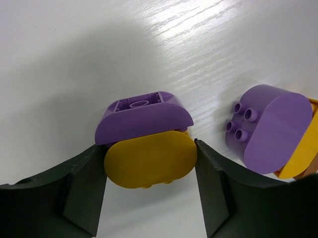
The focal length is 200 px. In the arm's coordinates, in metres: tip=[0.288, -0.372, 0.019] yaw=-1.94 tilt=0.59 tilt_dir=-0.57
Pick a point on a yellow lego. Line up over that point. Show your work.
Yellow lego: pixel (149, 166)
Spot straight below the gripper: (152, 143)
Error right in the image ≈ -0.004 m
Error up in the image ≈ -0.005 m
Image right, in the arm's axes = (cos(yaw), sin(yaw)) = (cos(-1.94), sin(-1.94)) = (-0.361, -0.933)
Image up, in the arm's axes = (-sin(yaw), cos(yaw)) = (0.933, -0.361)
Move = error right × image right + error up × image up = -0.004 × (-0.361, -0.933) + (-0.005) × (0.933, -0.361) = (-0.003, 0.006) m
New position = tip + move = (0.288, -0.372) + (-0.003, 0.006) = (0.285, -0.366) m
Distance to move = √((-0.003)² + 0.006²) = 0.007 m
Lined up to begin with (within 0.02 m)? 0.007 < 0.02, so yes
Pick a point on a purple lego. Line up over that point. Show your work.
Purple lego: pixel (141, 116)
Spot straight below the gripper: (152, 143)
Error right in the image ≈ -0.008 m
Error up in the image ≈ 0.028 m
Image right, in the arm's axes = (cos(yaw), sin(yaw)) = (cos(-1.94), sin(-1.94)) = (-0.361, -0.933)
Image up, in the arm's axes = (-sin(yaw), cos(yaw)) = (0.933, -0.361)
Move = error right × image right + error up × image up = -0.008 × (-0.361, -0.933) + 0.028 × (0.933, -0.361) = (0.029, -0.003) m
New position = tip + move = (0.288, -0.372) + (0.029, -0.003) = (0.317, -0.375) m
Distance to move = √(0.029² + (-0.003)²) = 0.029 m
Lined up to begin with (within 0.02 m)? 0.029 ≥ 0.02, so no
